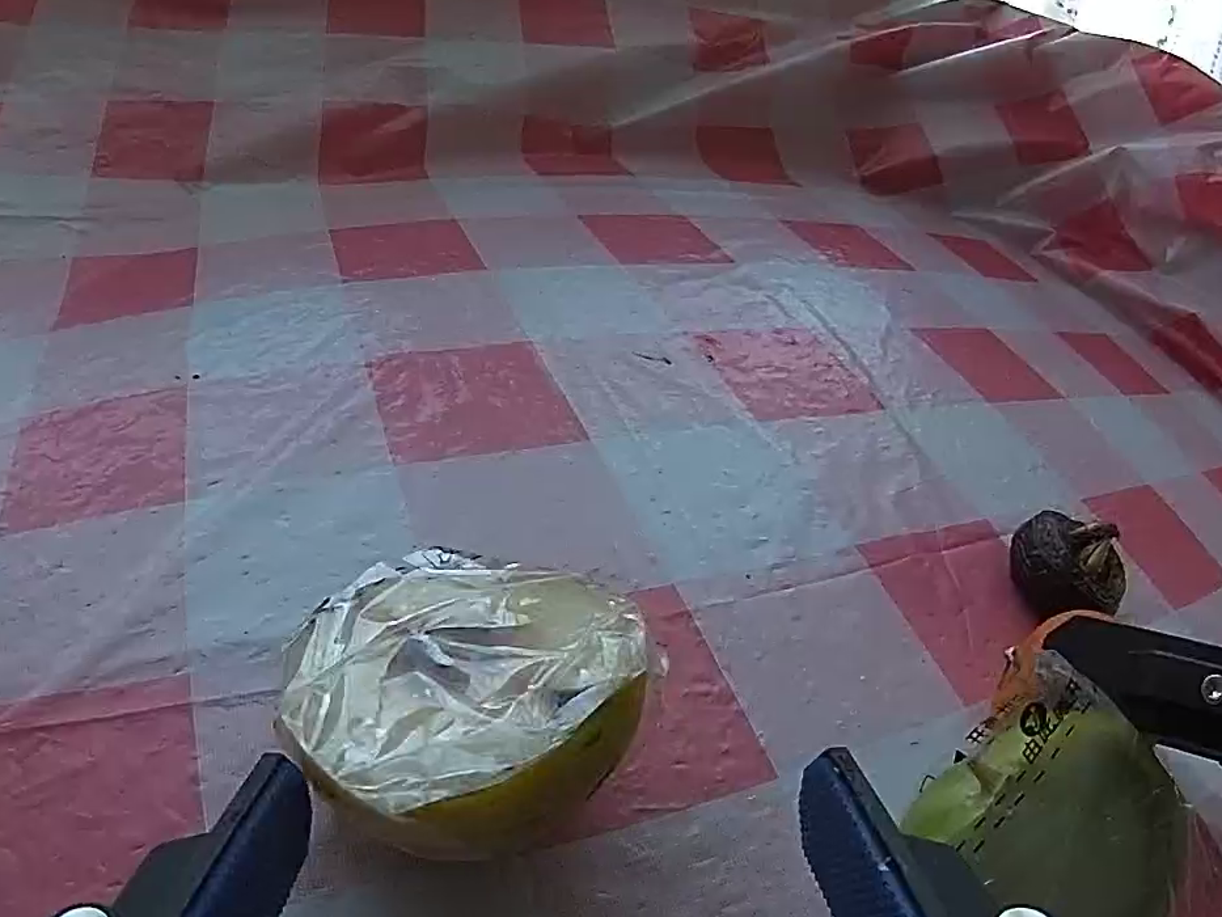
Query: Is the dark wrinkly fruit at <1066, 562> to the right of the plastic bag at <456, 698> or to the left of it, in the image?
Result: right
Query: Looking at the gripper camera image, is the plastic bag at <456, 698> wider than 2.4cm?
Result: yes
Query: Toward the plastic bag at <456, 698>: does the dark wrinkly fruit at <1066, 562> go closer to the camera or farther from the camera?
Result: closer
